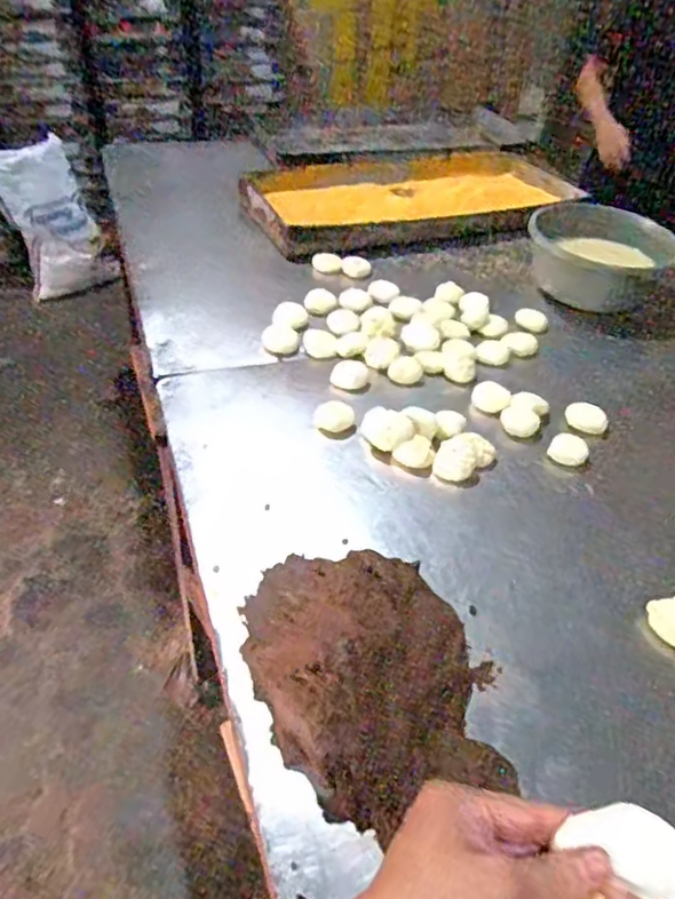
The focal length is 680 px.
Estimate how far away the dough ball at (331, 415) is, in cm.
103.9
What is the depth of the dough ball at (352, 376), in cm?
113.0
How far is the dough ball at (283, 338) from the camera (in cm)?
121.2
